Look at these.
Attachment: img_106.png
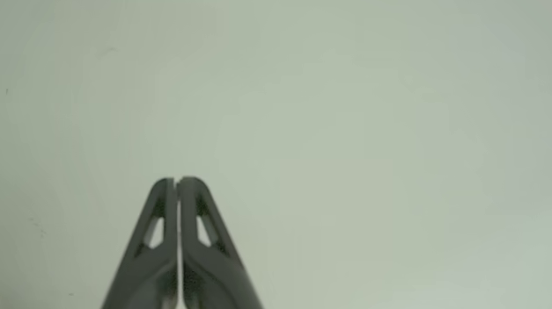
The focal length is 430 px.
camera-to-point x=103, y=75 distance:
65.9 cm
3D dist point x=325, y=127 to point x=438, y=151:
21.0 cm
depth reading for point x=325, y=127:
78.3 cm
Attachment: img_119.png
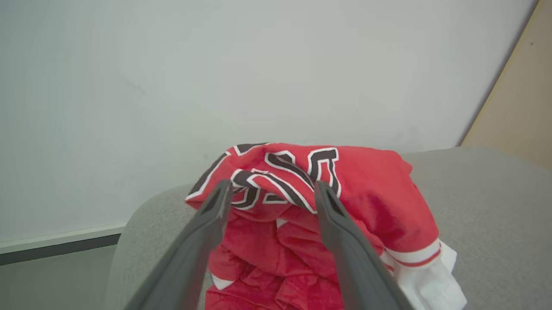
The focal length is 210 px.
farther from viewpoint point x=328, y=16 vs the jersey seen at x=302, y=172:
point x=328, y=16
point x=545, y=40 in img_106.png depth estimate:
77.8 cm
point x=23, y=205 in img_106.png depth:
74.2 cm
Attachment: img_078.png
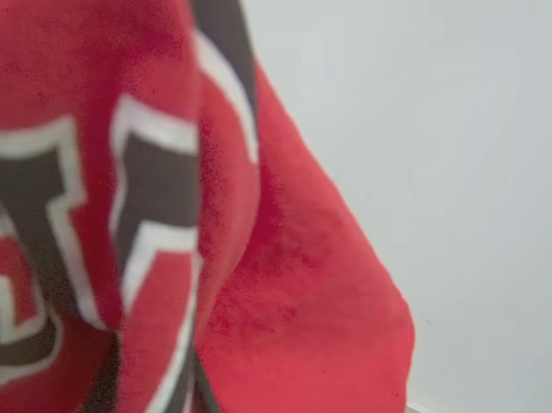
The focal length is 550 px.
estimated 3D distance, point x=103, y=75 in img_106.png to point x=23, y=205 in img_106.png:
31.8 cm
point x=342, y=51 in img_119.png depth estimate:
51.8 cm
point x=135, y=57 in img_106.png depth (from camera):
65.7 cm
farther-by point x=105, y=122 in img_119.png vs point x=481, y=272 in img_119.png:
23.0 cm
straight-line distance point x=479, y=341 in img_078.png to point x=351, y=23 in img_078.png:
41.5 cm
